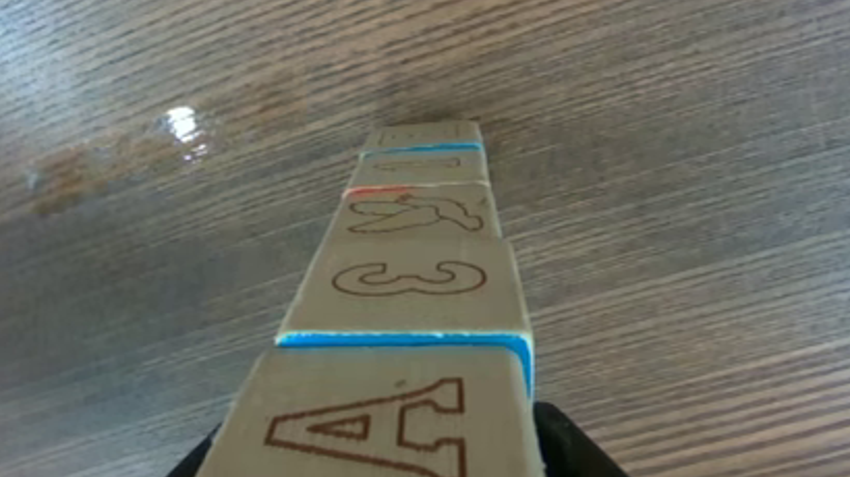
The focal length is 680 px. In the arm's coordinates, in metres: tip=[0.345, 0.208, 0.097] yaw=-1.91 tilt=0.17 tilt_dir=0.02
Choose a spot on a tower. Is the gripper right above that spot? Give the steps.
Tower: pixel (407, 283)
Where the gripper would land: (423, 207)
Error right in the image ≈ 0.001 m
Error up in the image ≈ 0.024 m (measured in the arm's xy plane; from this camera angle, the point appears below the landing spot)
Image right, in the arm's axes = (cos(yaw), sin(yaw)) = (cos(-1.91), sin(-1.91)) = (-0.333, -0.943)
Image up, in the arm's axes = (-sin(yaw), cos(yaw)) = (0.943, -0.333)
Move = error right × image right + error up × image up = 0.001 × (-0.333, -0.943) + 0.024 × (0.943, -0.333) = (0.022, -0.009) m
Target = tip + move = (0.345, 0.208) + (0.022, -0.009) = (0.367, 0.199) m
Distance to move = √(0.022² + (-0.009)²) = 0.024 m
Lined up (within 0.02 m)? 0.024 ≥ 0.02, so no
